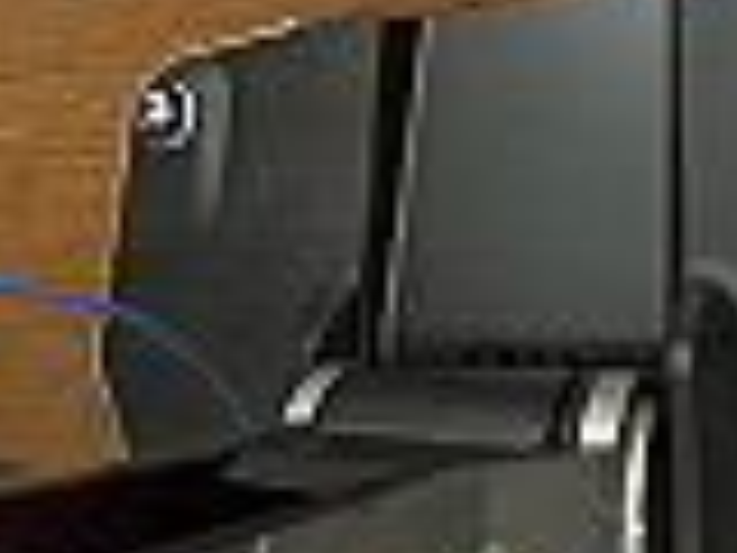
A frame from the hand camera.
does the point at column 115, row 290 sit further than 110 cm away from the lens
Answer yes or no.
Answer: No
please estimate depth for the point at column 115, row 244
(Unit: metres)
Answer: ~0.630 m
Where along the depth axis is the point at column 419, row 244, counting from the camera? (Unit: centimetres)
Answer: ~52.9 cm
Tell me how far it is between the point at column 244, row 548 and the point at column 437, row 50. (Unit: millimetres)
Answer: ~419 mm
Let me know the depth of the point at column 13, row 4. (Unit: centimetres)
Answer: ~107.7 cm
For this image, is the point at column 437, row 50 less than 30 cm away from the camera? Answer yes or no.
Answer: No
